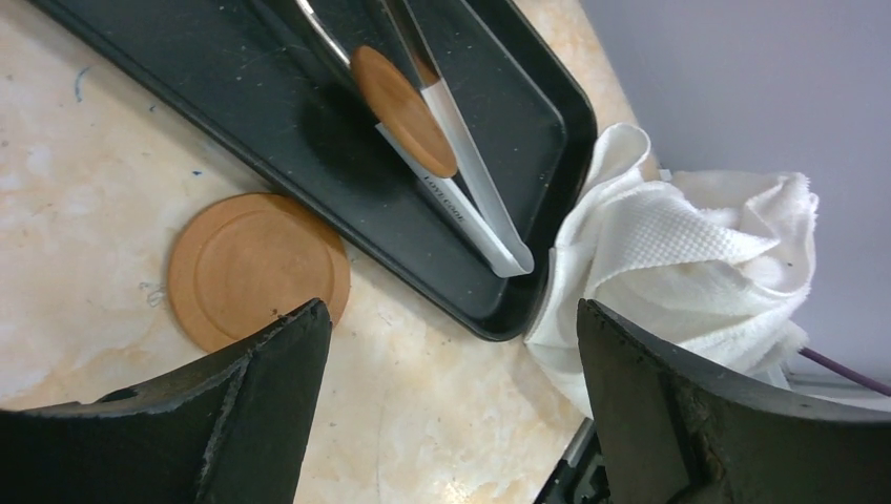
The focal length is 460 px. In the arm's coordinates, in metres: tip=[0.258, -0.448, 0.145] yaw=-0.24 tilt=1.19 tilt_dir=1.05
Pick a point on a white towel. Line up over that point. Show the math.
White towel: pixel (685, 249)
Spot straight below the gripper: (320, 331)
Gap right in the picture ≈ 0.207 m
Gap up in the picture ≈ 0.055 m
Picture right, in the arm's axes = (cos(yaw), sin(yaw)) = (cos(-0.24), sin(-0.24)) = (0.971, -0.238)
Picture up, in the arm's axes = (-sin(yaw), cos(yaw)) = (0.238, 0.971)
Move = gap right × picture right + gap up × picture up = 0.207 × (0.971, -0.238) + 0.055 × (0.238, 0.971) = (0.214, 0.004) m
Target = tip + move = (0.258, -0.448) + (0.214, 0.004) = (0.472, -0.444) m
Length of the move = √(0.214² + 0.004²) = 0.214 m
Already lined up (within 0.02 m)? 0.214 ≥ 0.02, so no
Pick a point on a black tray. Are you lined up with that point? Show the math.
Black tray: pixel (195, 47)
Spot straight below the gripper: (320, 331)
Gap right in the picture ≈ -0.080 m
Gap up in the picture ≈ 0.141 m
Picture right, in the arm's axes = (cos(yaw), sin(yaw)) = (cos(-0.24), sin(-0.24)) = (0.971, -0.238)
Picture up, in the arm's axes = (-sin(yaw), cos(yaw)) = (0.238, 0.971)
Move = gap right × picture right + gap up × picture up = -0.080 × (0.971, -0.238) + 0.141 × (0.238, 0.971) = (-0.044, 0.156) m
Target = tip + move = (0.258, -0.448) + (-0.044, 0.156) = (0.214, -0.292) m
Length of the move = √((-0.044)² + 0.156²) = 0.162 m
Lined up (within 0.02 m)? 0.162 ≥ 0.02, so no
